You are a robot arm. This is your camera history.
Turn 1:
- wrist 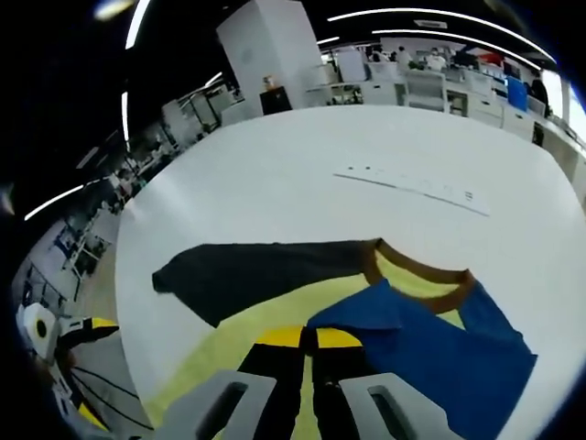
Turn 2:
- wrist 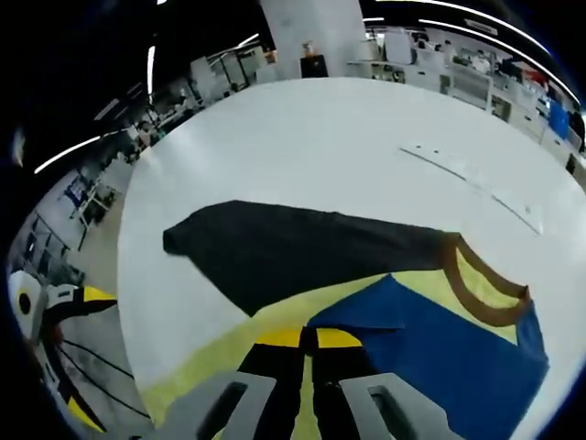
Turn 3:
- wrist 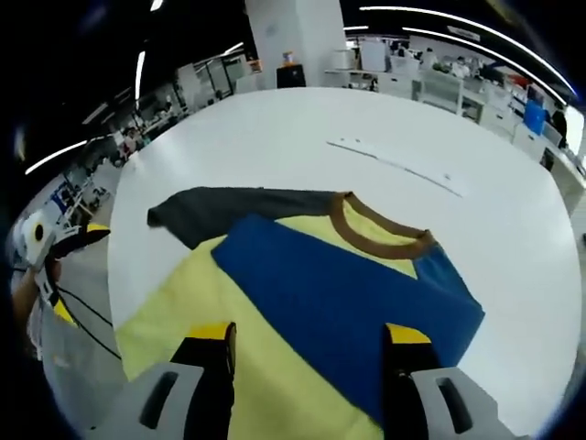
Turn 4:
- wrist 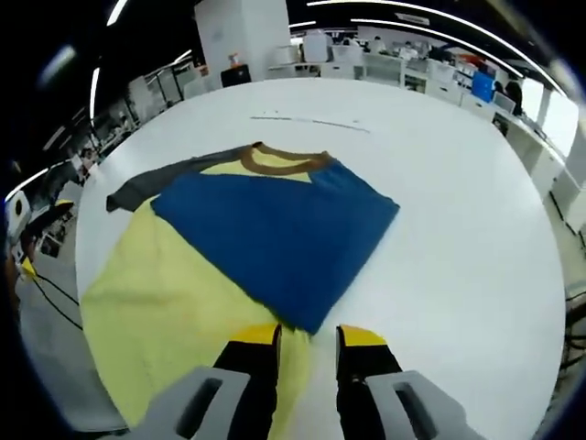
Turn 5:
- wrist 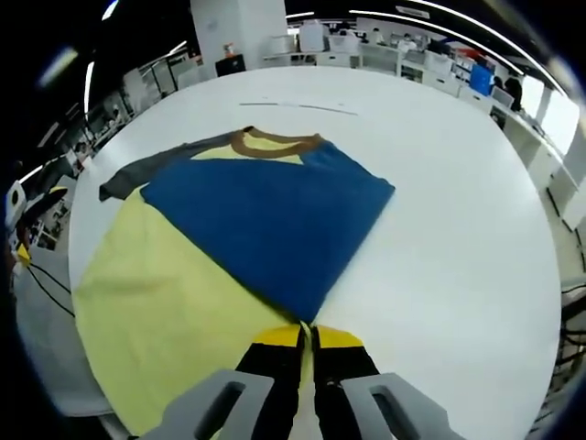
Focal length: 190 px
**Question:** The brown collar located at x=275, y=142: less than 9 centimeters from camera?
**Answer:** no

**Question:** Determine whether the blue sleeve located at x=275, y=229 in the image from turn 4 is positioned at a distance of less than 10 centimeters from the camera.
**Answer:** no

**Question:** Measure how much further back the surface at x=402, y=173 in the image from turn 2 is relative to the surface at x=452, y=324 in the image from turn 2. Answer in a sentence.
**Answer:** I'd say 12.9 centimeters.

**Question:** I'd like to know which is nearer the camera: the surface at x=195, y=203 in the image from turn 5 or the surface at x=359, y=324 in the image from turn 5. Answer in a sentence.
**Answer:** The surface at x=359, y=324 in the image from turn 5 sits closer.

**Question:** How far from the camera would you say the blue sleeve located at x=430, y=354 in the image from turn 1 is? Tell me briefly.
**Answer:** Maybe 12.5 centimeters.

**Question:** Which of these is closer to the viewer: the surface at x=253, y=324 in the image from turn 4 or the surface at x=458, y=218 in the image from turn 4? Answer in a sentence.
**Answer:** The nearer one is the surface at x=253, y=324 in the image from turn 4.

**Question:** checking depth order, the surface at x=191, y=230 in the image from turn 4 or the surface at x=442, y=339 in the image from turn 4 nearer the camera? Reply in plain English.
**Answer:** Looks like the surface at x=442, y=339 in the image from turn 4.

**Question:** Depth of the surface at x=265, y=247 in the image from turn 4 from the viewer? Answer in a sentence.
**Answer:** I'd estimate 17.1 centimeters.

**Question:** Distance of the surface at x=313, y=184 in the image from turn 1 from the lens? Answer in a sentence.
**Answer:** It's about 37.0 centimeters away.

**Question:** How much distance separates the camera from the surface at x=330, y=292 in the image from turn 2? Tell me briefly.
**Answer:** Close to 17.3 centimeters.

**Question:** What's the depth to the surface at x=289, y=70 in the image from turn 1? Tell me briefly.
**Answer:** Roughly 186.7 centimeters.

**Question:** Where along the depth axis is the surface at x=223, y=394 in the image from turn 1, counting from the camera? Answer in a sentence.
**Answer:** The depth is 4.5 centimeters.

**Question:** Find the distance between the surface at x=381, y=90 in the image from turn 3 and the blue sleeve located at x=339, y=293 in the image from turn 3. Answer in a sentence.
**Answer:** That's roughly 231.5 centimeters.

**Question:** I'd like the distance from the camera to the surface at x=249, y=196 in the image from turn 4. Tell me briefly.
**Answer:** Roughly 21.4 centimeters from the viewpoint.

